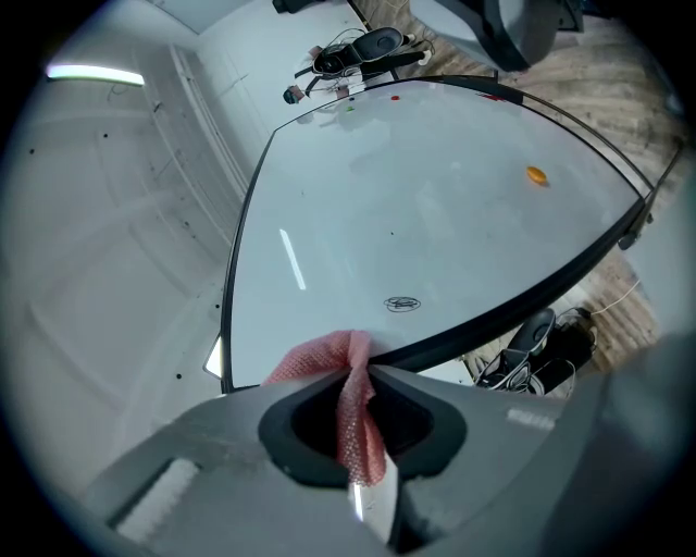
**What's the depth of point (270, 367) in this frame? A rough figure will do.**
137mm.

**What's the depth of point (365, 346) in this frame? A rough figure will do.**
112mm.

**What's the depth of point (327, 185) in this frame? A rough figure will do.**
225mm.

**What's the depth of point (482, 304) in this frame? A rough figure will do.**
102mm.

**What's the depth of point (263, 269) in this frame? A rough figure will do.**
196mm.

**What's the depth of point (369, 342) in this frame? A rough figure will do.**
115mm.

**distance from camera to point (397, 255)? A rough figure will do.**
142mm.

